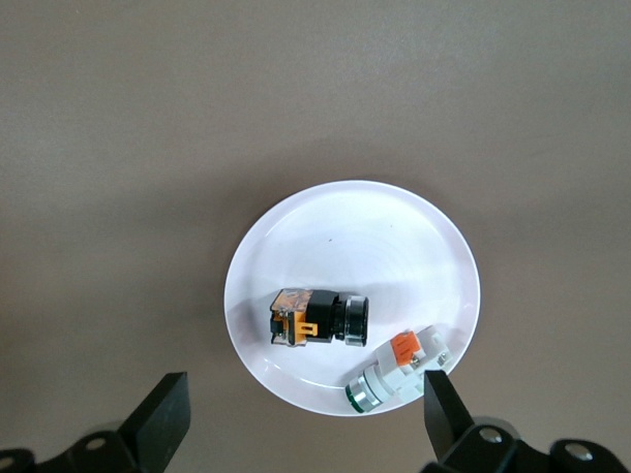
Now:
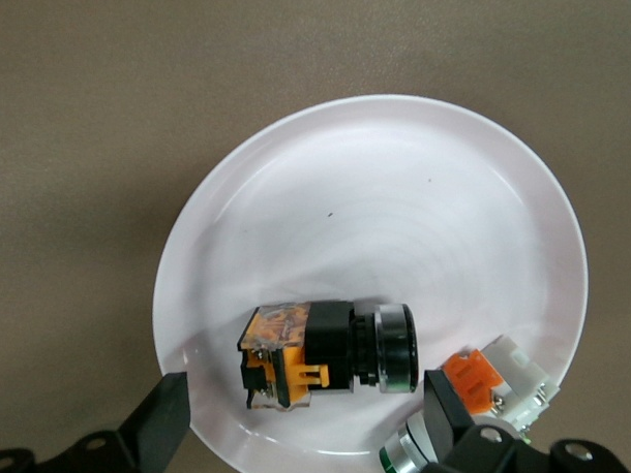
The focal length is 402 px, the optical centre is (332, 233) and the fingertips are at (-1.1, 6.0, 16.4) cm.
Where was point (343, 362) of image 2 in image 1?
[325, 323]
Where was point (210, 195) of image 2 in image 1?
[262, 224]
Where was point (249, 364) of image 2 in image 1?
[275, 318]
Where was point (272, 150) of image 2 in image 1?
[301, 202]
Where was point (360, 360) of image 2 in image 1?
[335, 324]
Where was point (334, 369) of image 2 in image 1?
[320, 326]
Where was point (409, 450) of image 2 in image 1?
[362, 386]
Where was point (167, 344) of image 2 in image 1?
[229, 305]
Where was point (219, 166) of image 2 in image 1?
[269, 211]
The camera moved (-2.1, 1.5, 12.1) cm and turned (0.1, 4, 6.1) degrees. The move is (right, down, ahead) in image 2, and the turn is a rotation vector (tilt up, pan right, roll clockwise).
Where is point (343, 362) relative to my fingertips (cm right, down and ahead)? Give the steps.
Same point in image 1: (325, 323)
Lens distortion: small
With the camera's turn undone = (325, 323) rotated by (-0.1, -4, -6.1) degrees = (307, 326)
Parallax in x = 307 - 343 = -36 px
Pixels from centre = 307 - 332 = -25 px
Depth = (focal length * move right - pixels from centre * move ahead) / parallax = (402 * (-2.1) - (-25) * 12.1) / (-36) = (-844.2 - (-302.5)) / (-36) = -541.7 / (-36) = 15.0 cm
Right of the camera = (x - centre x) * depth / focal length = (343 - 332) * 15.0 / 402 = 0.4 cm
Down from the camera = (y - centre y) * depth / focal length = (362 - 233) * 15.0 / 402 = 4.8 cm
Offset = (right, down, depth) - fingertips = (0.4, 4.8, 15.0) - (-1.1, 6.0, 16.4) = (1.5, -1.2, -1.4) cm
Between the fingers? maybe
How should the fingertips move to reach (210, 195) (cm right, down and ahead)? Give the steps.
Same point in image 1: (262, 224)
Lens distortion: small
With the camera's turn undone = (262, 224) rotated by (-0.1, -4, -6.1) degrees = (232, 234)
Parallax in y = 234 - 195 = 39 px
Pixels from centre = 234 - 233 = 1 px
Depth = (focal length * move down - pixels from centre * move ahead) / parallax = (402 * 1.5 - 1 * 12.1) / 39 = (603 - 12.1) / 39 = 590.9 / 39 = 15.2 cm
Right of the camera = (x - centre x) * depth / focal length = (210 - 332) * 15.2 / 402 = -4.6 cm
Down from the camera = (y - centre y) * depth / focal length = (195 - 233) * 15.2 / 402 = -1.4 cm
Offset = (right, down, depth) - fingertips = (-4.6, -1.4, 15.2) - (-1.1, 6.0, 16.4) = (-3.5, -7.4, -1.2) cm
Between the fingers? no
